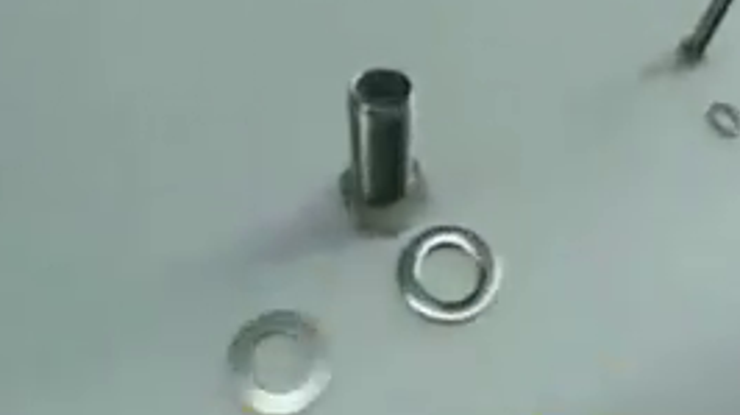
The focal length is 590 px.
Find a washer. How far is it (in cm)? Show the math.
Location: (438, 238)
Endpoints: (399, 274), (499, 274)
Apparent size = 499 - 399 = 100 px
True size ≈ 3.6 cm
Distance = focal length · true size / apparent size = 590 · 3.6 / 100 = 21.2 cm
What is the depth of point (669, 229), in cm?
21.2
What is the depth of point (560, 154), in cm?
22.8
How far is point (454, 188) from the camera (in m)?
0.222
